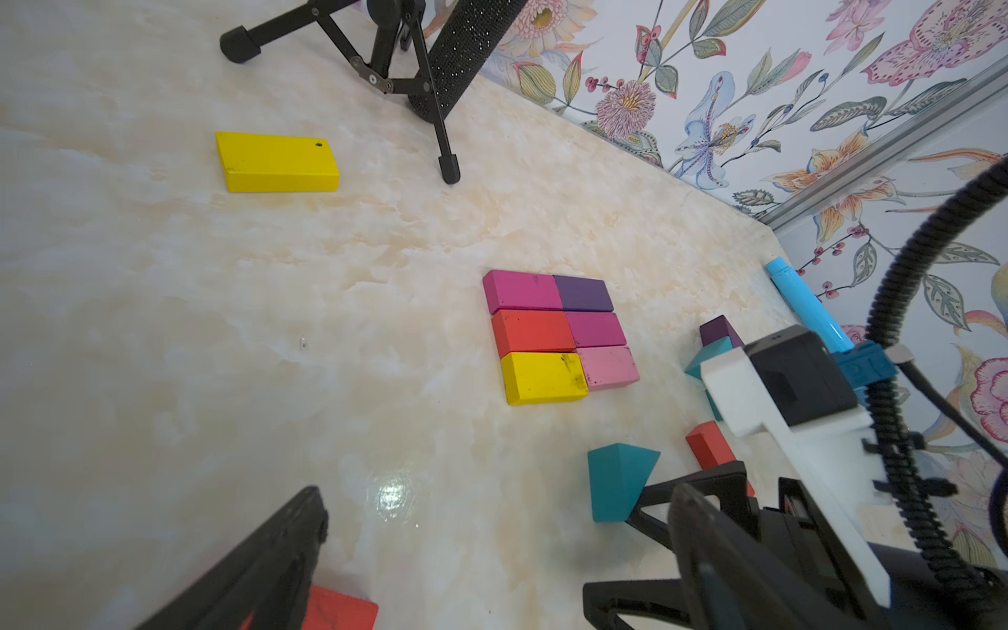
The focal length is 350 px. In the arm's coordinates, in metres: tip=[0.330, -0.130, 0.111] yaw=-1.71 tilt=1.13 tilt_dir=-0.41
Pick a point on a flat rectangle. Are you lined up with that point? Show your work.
Flat rectangle: at (557, 335)
Going straight down, the gripper lands at: (395, 529)
Gap right in the image ≈ 0.097 m
Gap up in the image ≈ 0.117 m
Image right, in the arm's axes = (cos(yaw), sin(yaw)) = (cos(-1.71), sin(-1.71)) = (-0.139, -0.990)
Image up, in the arm's axes = (-sin(yaw), cos(yaw)) = (0.990, -0.139)
Move = gap right × image right + gap up × image up = 0.097 × (-0.139, -0.990) + 0.117 × (0.990, -0.139) = (0.102, -0.112) m
New position = tip + move = (0.330, -0.130) + (0.102, -0.112) = (0.432, -0.242) m
Distance to move = √(0.102² + (-0.112)²) = 0.151 m
Lined up (within 0.02 m)? 0.151 ≥ 0.02, so no
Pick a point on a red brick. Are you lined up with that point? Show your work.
Red brick: at (337, 608)
Going straight down, the gripper lands at: (395, 529)
Gap right in the image ≈ -0.022 m
Gap up in the image ≈ -0.026 m
Image right, in the arm's axes = (cos(yaw), sin(yaw)) = (cos(-1.71), sin(-1.71)) = (-0.139, -0.990)
Image up, in the arm's axes = (-sin(yaw), cos(yaw)) = (0.990, -0.139)
Move = gap right × image right + gap up × image up = -0.022 × (-0.139, -0.990) + (-0.026) × (0.990, -0.139) = (-0.023, 0.025) m
New position = tip + move = (0.330, -0.130) + (-0.023, 0.025) = (0.307, -0.105) m
Distance to move = √((-0.023)² + 0.025²) = 0.034 m
Lined up (within 0.02 m)? 0.034 ≥ 0.02, so no
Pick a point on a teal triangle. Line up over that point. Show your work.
Teal triangle: at (618, 479)
Going straight down, the gripper lands at: (395, 529)
Gap right in the image ≈ 0.123 m
Gap up in the image ≈ 0.025 m
Image right, in the arm's axes = (cos(yaw), sin(yaw)) = (cos(-1.71), sin(-1.71)) = (-0.139, -0.990)
Image up, in the arm's axes = (-sin(yaw), cos(yaw)) = (0.990, -0.139)
Move = gap right × image right + gap up × image up = 0.123 × (-0.139, -0.990) + 0.025 × (0.990, -0.139) = (0.008, -0.125) m
New position = tip + move = (0.330, -0.130) + (0.008, -0.125) = (0.338, -0.255) m
Distance to move = √(0.008² + (-0.125)²) = 0.125 m
Already lined up (within 0.02 m)? 0.125 ≥ 0.02, so no
